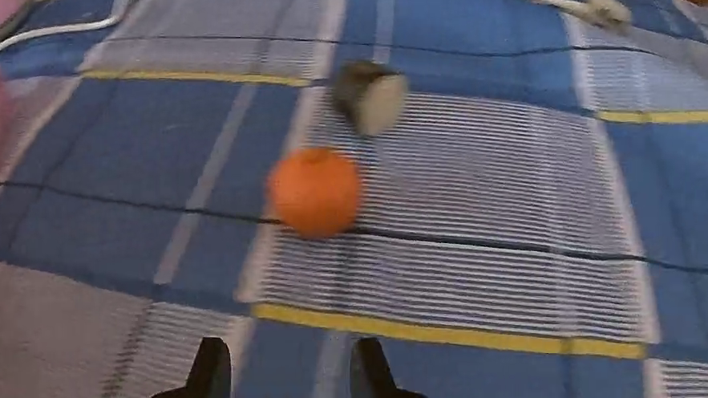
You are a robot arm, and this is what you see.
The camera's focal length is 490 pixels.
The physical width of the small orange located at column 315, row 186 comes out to four centimetres.
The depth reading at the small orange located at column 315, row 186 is twenty centimetres.
